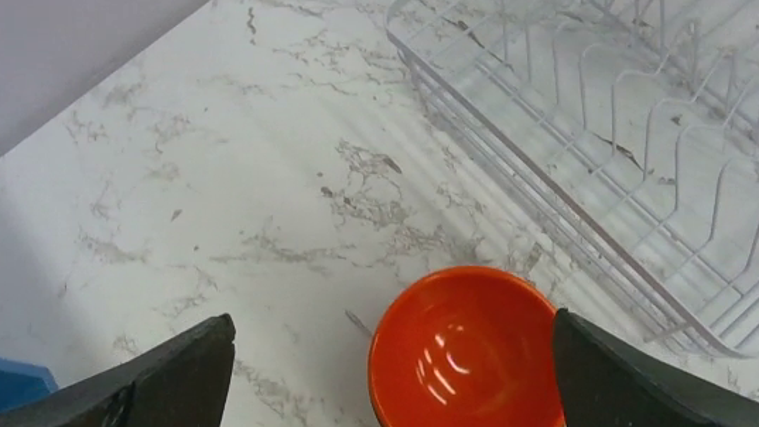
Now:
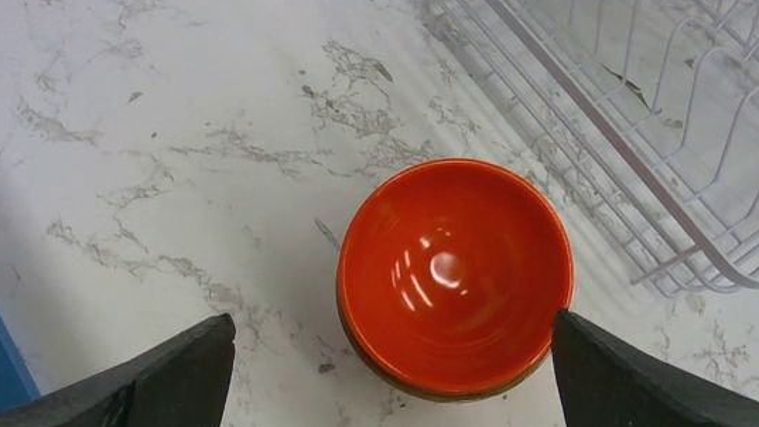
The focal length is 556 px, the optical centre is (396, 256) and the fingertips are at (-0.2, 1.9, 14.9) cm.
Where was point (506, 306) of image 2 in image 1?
[520, 390]
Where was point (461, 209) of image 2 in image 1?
[470, 307]
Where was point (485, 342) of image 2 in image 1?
[504, 425]
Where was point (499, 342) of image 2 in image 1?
[517, 424]
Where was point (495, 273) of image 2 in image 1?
[506, 361]
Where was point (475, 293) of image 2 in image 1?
[491, 380]
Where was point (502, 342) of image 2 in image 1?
[519, 424]
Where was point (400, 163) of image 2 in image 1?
[416, 249]
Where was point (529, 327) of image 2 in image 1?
[542, 408]
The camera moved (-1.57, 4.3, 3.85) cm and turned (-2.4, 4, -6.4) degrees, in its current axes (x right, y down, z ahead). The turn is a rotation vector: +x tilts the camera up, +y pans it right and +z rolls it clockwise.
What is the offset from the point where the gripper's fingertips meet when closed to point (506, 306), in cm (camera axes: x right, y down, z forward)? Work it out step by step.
Same point in image 1: (520, 390)
Lens distortion: small
Corrected for the turn = (520, 390) rotated by (2.4, -4, 6.4) degrees = (465, 375)
Disparity in y = 375 − 306 = 69 px
Pixels from centre = 375 − 256 = 119 px
Depth = (focal length × move down − pixels from centre × move ahead) / disparity = (556 × 4.3 − 119 × 3.85) / 69 = (2390.8 − 458.15) / 69 = 1932.65 / 69 = 28.0 cm
Right of the camera = (x − centre x) × depth / focal length = (506 − 396) × 28.0 / 556 = 5.5 cm
Down from the camera = (y − centre y) × depth / focal length = (306 − 256) × 28.0 / 556 = 2.5 cm
Offset = (right, down, depth) − fingertips = (5.5, 2.5, 28.0) − (-0.2, 1.9, 14.9) = (5.7, 0.6, 13.1) cm
Between the fingers? no
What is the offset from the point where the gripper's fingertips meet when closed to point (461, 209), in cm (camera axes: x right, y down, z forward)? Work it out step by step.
Same point in image 1: (470, 307)
Lens distortion: small
Corrected for the turn = (470, 307) rotated by (2.4, -4, 6.4) degrees = (426, 289)
Disparity in y = 289 − 209 = 80 px
Pixels from centre = 289 − 256 = 33 px
Depth = (focal length × move down − pixels from centre × move ahead) / disparity = (556 × 4.3 − 33 × 3.85) / 80 = (2390.8 − 127.05) / 80 = 2263.75 / 80 = 28.3 cm
Right of the camera = (x − centre x) × depth / focal length = (461 − 396) × 28.3 / 556 = 3.3 cm
Down from the camera = (y − centre y) × depth / focal length = (209 − 256) × 28.3 / 556 = -2.4 cm
Offset = (right, down, depth) − fingertips = (3.3, -2.4, 28.3) − (-0.2, 1.9, 14.9) = (3.5, -4.3, 13.4) cm
Between the fingers? no
